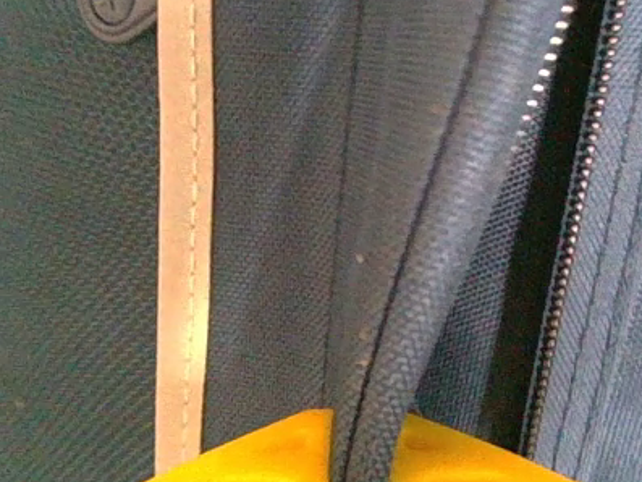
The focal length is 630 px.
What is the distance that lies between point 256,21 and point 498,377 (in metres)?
0.074

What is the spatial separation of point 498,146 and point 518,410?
0.058 m

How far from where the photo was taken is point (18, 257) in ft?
0.469

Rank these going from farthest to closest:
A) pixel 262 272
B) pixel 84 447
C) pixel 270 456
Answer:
pixel 84 447
pixel 262 272
pixel 270 456

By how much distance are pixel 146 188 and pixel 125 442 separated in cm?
5.8

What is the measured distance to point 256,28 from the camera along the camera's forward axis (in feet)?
0.358

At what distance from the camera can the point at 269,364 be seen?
11.9cm

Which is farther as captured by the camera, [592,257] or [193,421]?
[193,421]

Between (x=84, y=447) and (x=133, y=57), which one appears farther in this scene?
(x=84, y=447)

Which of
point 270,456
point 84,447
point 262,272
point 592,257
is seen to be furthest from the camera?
point 84,447

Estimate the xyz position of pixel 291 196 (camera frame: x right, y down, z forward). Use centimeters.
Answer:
(-0.5, -0.8, 11.3)

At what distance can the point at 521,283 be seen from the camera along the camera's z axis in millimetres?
100

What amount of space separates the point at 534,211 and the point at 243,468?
0.057 meters

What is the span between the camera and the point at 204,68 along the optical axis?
0.372 feet

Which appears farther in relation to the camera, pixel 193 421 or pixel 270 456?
pixel 193 421

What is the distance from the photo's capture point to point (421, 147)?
0.228 ft

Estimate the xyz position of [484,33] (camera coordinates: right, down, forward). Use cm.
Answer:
(1.7, -2.2, 6.5)

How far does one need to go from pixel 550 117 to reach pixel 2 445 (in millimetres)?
148

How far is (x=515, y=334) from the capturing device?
0.339 ft

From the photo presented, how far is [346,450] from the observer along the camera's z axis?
0.071 meters

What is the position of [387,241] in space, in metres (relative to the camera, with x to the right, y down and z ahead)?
(0.008, 0.000, 0.073)

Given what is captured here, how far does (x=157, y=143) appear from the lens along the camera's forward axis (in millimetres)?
120

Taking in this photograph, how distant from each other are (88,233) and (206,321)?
3.2 centimetres
